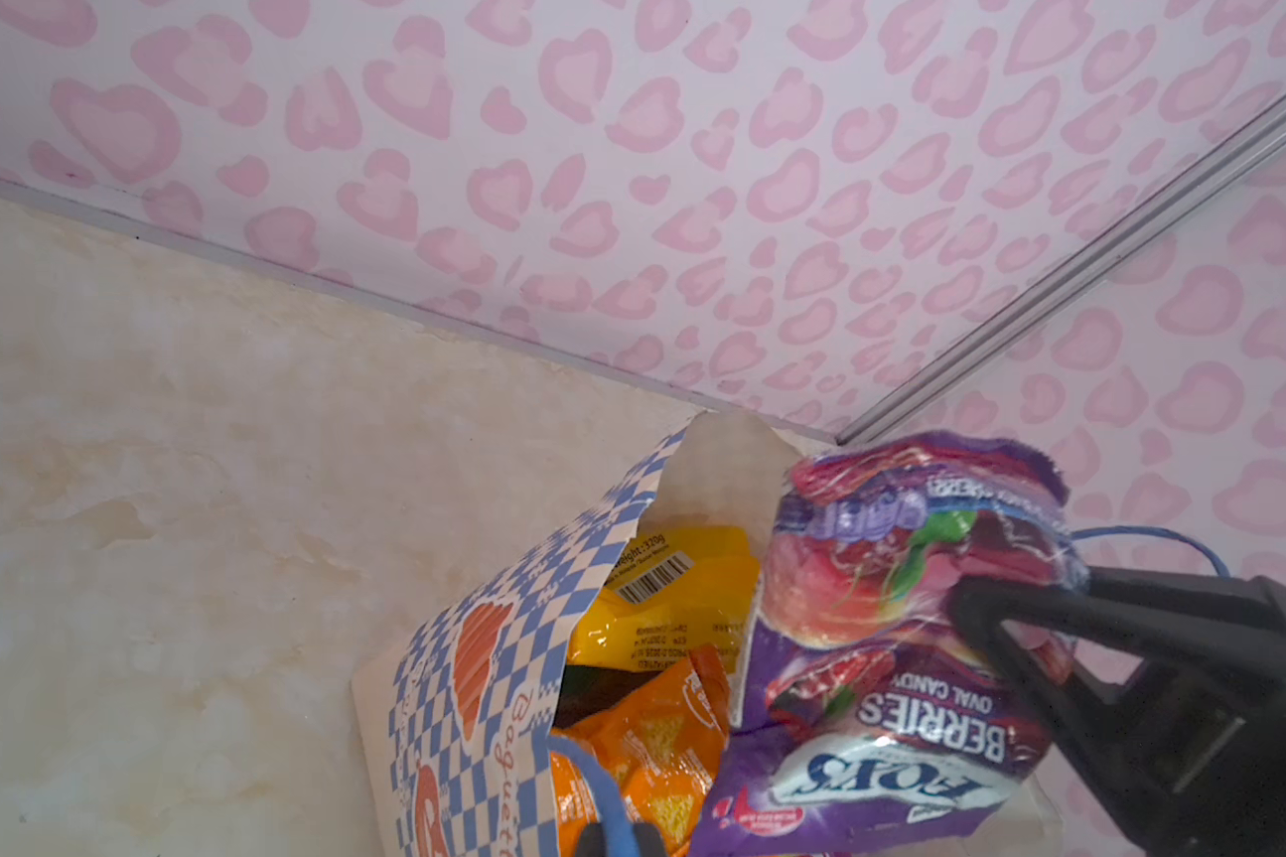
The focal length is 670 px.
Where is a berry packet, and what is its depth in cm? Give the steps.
Position in the image: (887, 741)
Opposite edges: (854, 852), (962, 437)
Span in the image = √((962 − 854)² + (852 − 437)²) = 429 px
True span ≈ 13.6 cm
Depth = focal length × true span ÷ span in the image = 670 × 13.6 ÷ 429 = 21.2 cm
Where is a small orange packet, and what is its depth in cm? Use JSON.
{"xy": [654, 741], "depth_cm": 28.1}
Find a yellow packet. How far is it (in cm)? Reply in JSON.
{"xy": [674, 600], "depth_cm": 33.2}
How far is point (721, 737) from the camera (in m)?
0.296
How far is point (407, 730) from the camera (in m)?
0.284
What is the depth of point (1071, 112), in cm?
62.4
